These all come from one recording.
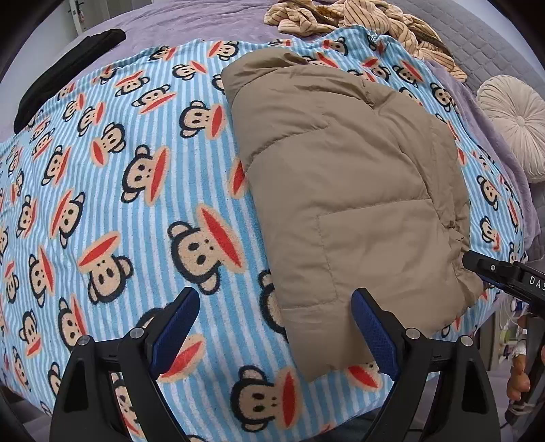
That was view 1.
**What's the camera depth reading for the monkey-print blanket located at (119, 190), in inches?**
approx. 8 in

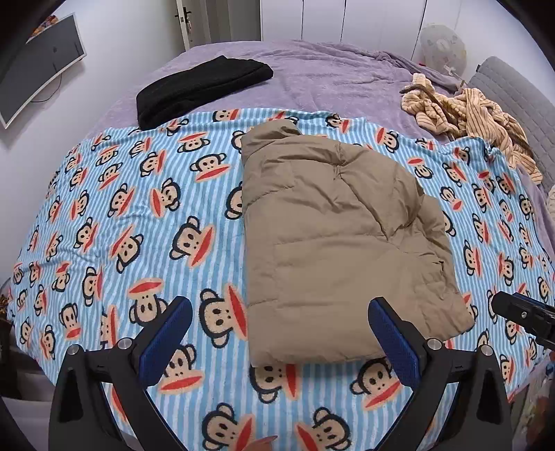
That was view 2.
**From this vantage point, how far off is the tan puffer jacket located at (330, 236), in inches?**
approx. 9 in

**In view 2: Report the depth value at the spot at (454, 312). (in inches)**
approx. 7 in

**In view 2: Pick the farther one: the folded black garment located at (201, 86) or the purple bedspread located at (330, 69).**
the purple bedspread

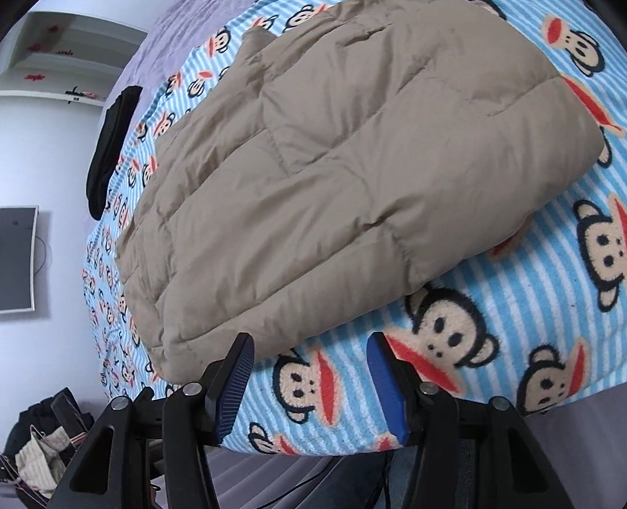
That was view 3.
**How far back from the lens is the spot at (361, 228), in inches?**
approx. 5 in

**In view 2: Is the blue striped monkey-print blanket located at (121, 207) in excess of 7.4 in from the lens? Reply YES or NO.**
YES

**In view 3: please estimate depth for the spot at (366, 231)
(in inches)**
approx. 5 in

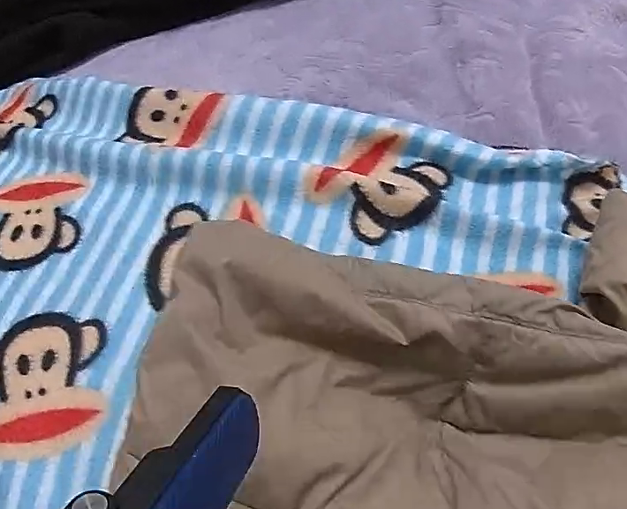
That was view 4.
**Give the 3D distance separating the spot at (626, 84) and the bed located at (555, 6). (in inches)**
approx. 5 in

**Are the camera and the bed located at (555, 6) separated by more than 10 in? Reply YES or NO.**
YES

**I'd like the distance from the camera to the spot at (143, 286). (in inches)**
approx. 11 in

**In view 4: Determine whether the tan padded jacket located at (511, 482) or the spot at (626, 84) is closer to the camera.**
the tan padded jacket located at (511, 482)

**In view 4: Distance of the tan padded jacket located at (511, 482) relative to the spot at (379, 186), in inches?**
approx. 7 in

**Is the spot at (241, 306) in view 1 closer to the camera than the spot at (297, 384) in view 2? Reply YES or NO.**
YES

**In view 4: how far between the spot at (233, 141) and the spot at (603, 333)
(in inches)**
approx. 9 in

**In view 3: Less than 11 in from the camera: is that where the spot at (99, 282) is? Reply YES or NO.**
NO

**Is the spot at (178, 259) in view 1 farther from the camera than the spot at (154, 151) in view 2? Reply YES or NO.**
NO

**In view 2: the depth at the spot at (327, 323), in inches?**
approx. 7 in

